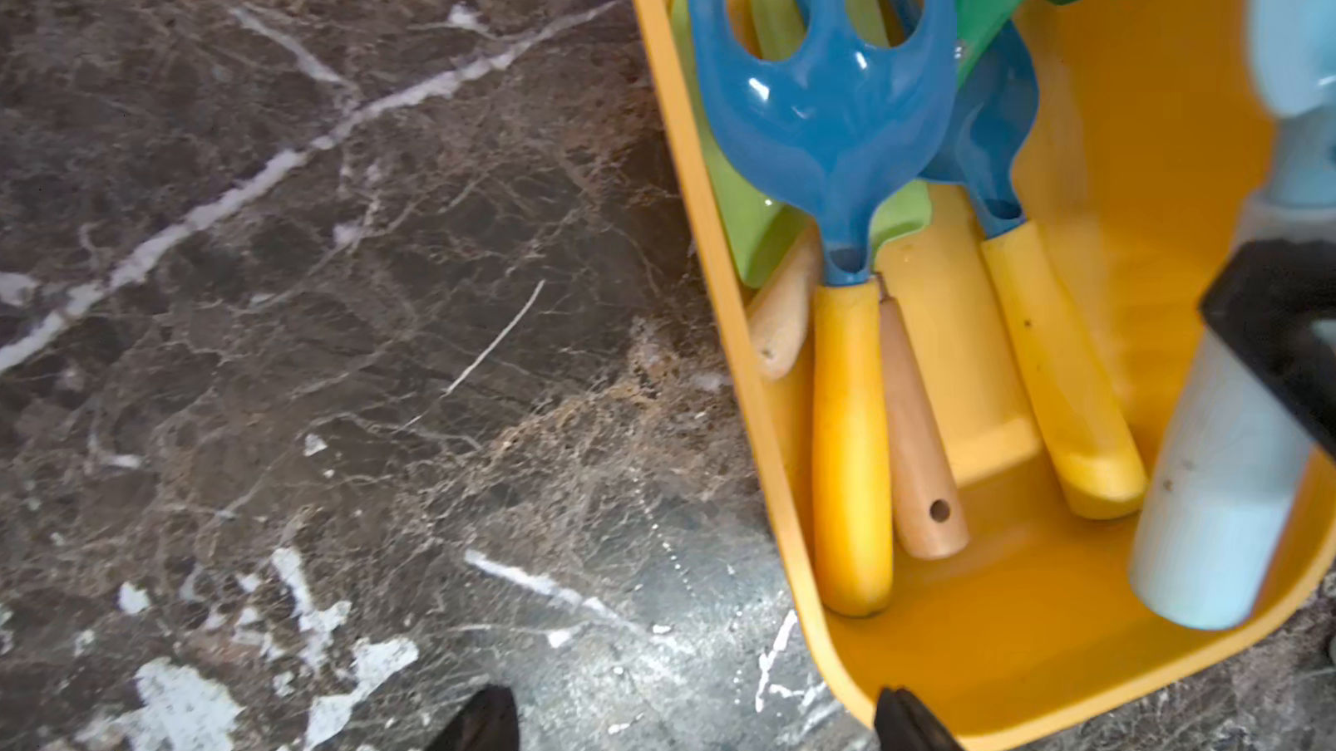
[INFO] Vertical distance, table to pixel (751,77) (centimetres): 5.3
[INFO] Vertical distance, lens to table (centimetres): 18.9
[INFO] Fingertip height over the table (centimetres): 10.1
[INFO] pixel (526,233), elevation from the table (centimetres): 0.0
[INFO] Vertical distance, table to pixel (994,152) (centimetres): 1.8
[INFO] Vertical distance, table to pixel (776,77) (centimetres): 5.4
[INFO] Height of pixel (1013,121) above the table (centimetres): 1.9
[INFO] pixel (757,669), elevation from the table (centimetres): 0.0
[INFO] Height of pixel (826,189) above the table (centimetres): 4.9
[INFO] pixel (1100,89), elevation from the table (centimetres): 1.8
